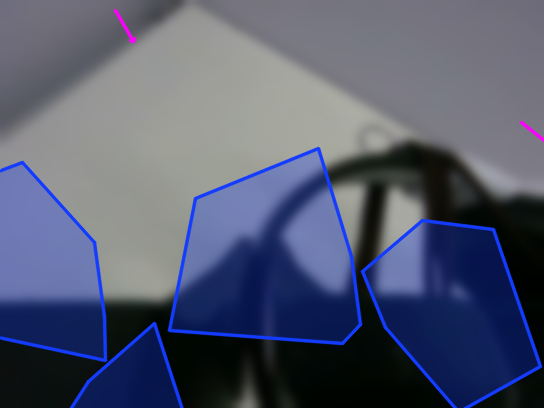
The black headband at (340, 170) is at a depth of 13.9 cm.
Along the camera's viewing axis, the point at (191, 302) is 7.8 cm out.
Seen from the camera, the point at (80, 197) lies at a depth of 37.1 cm.
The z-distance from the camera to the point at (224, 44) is 53.2 cm.
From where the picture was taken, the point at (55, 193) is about 36.6 cm away.
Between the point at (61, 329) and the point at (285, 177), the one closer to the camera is the point at (61, 329).
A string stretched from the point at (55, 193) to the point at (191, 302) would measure 36.7 cm.
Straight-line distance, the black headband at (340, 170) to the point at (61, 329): 12.0 cm.
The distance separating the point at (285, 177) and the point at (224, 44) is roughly 25.7 cm.
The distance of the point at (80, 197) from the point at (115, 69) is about 20.2 cm.
